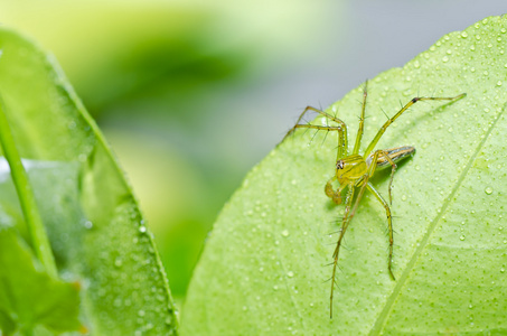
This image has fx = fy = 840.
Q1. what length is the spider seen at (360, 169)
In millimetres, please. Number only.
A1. 22

